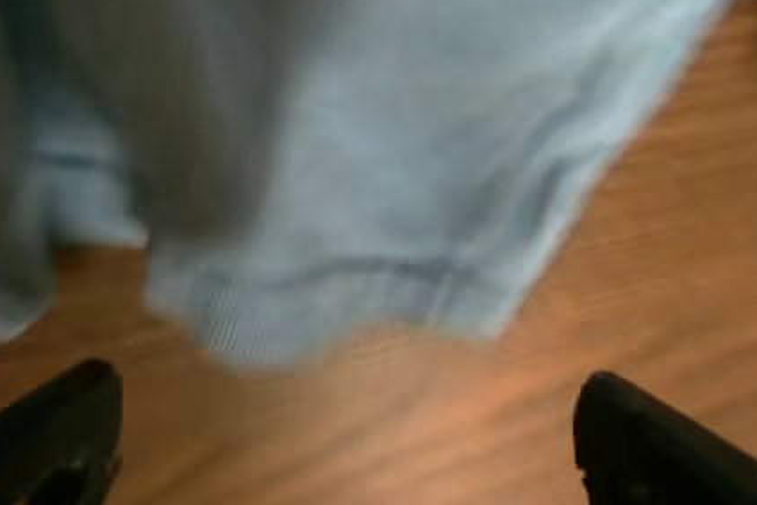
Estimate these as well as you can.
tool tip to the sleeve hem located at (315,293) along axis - 0.03 metres.
